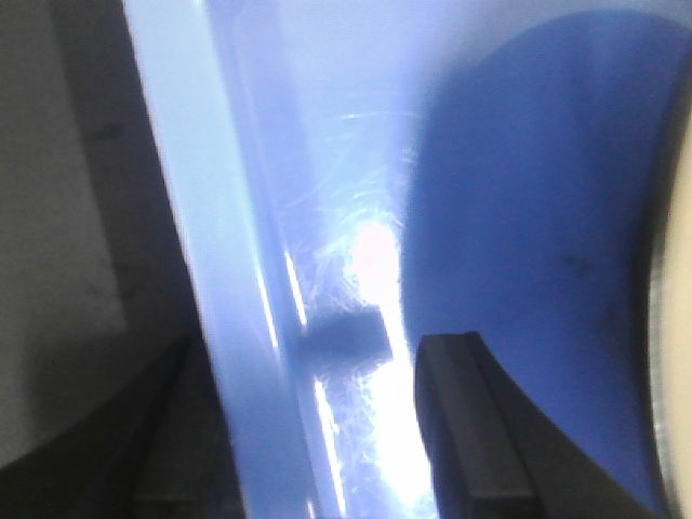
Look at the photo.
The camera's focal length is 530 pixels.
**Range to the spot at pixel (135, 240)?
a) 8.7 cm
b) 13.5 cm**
b)

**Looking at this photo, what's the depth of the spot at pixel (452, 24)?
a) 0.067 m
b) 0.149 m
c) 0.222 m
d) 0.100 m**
b)

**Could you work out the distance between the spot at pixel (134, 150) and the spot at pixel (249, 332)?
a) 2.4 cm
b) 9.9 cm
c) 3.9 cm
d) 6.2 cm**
d)

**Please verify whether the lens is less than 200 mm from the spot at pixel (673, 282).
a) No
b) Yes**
b)

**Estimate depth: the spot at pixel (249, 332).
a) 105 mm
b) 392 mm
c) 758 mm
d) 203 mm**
a)

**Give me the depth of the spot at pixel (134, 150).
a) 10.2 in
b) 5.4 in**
b)

